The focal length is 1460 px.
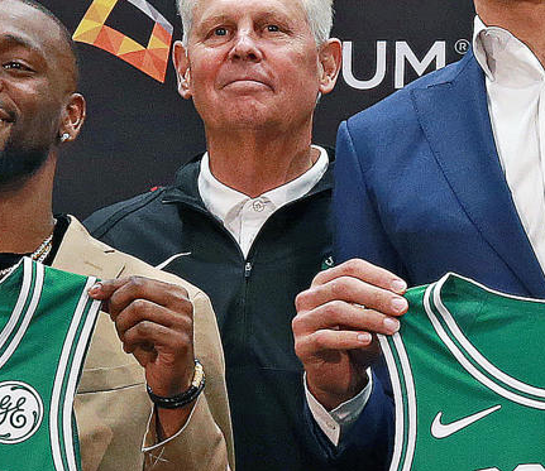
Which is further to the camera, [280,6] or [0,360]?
[280,6]

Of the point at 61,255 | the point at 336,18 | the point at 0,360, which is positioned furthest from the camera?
the point at 336,18

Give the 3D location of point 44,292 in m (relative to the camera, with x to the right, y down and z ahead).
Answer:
(-0.32, 0.08, 2.06)

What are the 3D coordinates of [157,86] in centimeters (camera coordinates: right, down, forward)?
(-24, -31, 302)

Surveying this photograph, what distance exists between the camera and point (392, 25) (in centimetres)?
302

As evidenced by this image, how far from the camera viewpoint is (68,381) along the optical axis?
79.0 inches

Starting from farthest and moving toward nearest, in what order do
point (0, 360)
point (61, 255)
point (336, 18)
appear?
point (336, 18)
point (61, 255)
point (0, 360)

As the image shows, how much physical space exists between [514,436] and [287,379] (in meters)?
0.67

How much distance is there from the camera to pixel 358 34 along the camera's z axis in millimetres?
3020

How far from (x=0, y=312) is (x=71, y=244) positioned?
455 mm

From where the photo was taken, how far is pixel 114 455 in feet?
7.59

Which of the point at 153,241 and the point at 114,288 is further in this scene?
the point at 153,241

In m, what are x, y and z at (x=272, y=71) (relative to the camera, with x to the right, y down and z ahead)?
(0.00, -0.30, 2.69)

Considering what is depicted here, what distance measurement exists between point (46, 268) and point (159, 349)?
0.20 meters

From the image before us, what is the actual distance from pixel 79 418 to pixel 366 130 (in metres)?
0.67

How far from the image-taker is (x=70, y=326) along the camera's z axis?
2.04m

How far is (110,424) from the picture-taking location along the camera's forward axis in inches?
91.2

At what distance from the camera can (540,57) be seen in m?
2.42

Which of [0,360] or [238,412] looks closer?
[0,360]

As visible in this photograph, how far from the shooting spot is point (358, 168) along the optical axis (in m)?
2.41

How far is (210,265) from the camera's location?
266 centimetres

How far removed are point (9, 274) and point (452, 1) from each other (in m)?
1.32

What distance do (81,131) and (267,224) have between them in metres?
0.53
